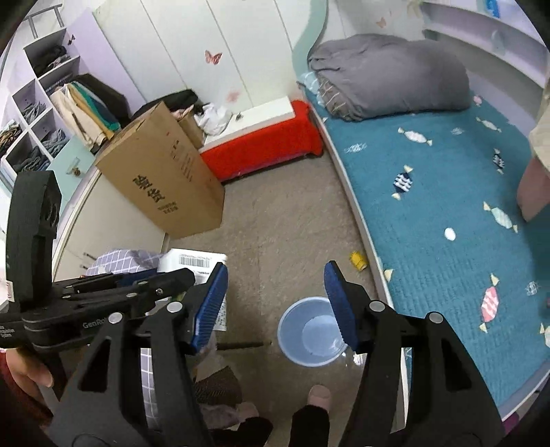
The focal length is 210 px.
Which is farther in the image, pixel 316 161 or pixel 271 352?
pixel 316 161

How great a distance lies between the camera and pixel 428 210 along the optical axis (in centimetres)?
53.8

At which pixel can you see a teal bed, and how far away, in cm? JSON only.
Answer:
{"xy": [447, 206], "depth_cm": 51.8}

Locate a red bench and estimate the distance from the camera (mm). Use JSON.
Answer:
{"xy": [261, 147], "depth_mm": 1338}

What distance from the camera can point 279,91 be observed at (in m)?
1.382

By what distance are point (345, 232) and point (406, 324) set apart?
1.049 meters

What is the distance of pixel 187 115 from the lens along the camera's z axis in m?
1.193

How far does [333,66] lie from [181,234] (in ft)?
4.699

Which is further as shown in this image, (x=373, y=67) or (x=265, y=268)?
(x=265, y=268)

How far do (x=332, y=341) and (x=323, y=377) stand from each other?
174mm

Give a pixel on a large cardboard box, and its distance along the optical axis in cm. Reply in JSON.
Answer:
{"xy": [161, 182], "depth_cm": 104.3}

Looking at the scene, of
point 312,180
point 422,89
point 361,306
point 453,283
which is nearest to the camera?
point 361,306

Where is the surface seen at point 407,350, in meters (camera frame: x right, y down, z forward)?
(0.312, 0.331, 0.353)

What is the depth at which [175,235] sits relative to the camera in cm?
142.2

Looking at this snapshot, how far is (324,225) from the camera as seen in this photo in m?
1.136

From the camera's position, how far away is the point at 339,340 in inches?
29.07

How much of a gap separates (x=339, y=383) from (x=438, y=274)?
61.6cm

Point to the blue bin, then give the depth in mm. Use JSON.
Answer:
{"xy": [311, 330], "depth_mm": 804}

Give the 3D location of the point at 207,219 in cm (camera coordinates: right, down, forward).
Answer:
(-45.3, 4.8, 132.3)

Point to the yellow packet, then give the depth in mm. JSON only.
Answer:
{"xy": [357, 260], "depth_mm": 926}

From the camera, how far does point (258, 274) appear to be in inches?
42.97

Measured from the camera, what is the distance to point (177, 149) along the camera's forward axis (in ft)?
3.457
